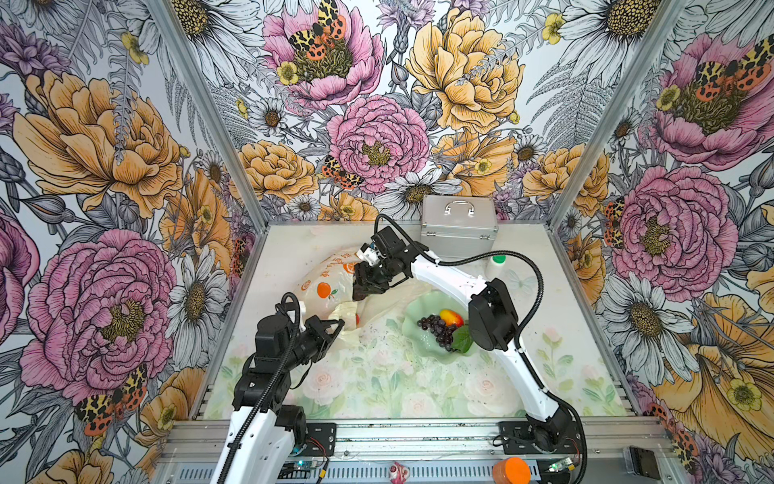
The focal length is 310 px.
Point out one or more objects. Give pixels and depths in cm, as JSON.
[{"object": "pink white small figure", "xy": [398, 474], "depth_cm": 66.7}, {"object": "orange round cap", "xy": [506, 470], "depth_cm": 62.6}, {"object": "black device on rail", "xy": [639, 461], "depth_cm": 70.5}, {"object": "aluminium base rail", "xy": [366, 450], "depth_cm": 74.2}]
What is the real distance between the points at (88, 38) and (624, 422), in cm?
144.8
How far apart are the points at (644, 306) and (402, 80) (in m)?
0.923
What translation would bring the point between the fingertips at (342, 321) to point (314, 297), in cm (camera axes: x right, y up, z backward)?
-8.5, 5.2, -5.7
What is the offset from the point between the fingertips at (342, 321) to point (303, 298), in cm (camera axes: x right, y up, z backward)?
-11.3, 5.0, -5.5
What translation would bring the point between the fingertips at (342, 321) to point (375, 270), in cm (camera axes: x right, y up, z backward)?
7.8, 12.3, -7.4
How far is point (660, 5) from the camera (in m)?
0.747
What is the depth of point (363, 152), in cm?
105.2
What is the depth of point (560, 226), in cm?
125.6
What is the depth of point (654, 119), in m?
0.805
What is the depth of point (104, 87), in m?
0.601
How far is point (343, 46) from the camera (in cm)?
81.8
